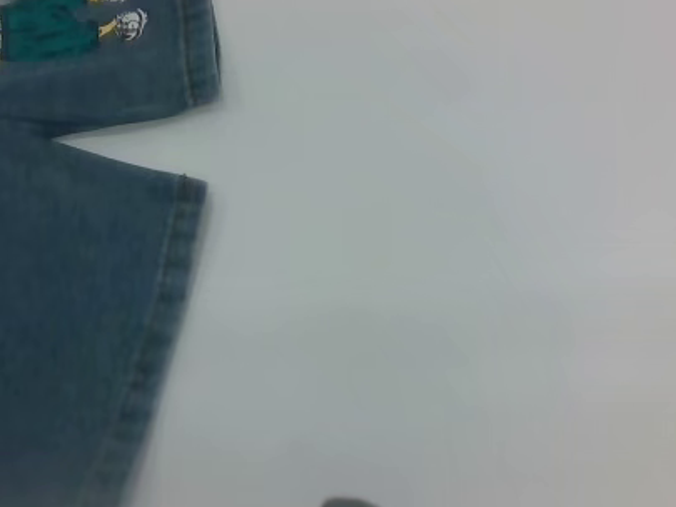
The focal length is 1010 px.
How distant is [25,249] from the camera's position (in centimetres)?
51.7

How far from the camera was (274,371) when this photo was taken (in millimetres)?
473

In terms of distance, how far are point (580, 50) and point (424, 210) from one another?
138 mm

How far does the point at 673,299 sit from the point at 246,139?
23.1 centimetres

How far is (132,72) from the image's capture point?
584 mm

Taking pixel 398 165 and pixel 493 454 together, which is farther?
pixel 398 165

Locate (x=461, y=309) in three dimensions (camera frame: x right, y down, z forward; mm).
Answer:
(59, 27, 489)

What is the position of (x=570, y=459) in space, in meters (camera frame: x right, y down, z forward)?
(0.099, 0.089, 0.444)

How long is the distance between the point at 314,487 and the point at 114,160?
0.717 ft

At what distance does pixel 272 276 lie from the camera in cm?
50.4

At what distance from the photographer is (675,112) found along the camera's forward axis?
0.553 m

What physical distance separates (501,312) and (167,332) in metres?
0.160

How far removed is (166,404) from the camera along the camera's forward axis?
46.5 cm

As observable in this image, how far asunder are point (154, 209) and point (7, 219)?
3.10 inches

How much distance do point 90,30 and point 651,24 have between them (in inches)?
12.60

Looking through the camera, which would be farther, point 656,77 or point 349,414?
point 656,77

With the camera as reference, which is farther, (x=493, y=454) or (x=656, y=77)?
(x=656, y=77)

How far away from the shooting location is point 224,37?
0.601 meters

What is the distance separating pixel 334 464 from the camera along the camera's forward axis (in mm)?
446

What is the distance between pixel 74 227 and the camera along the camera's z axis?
20.62 inches

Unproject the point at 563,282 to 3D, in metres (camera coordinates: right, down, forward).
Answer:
(0.107, 0.014, 0.495)
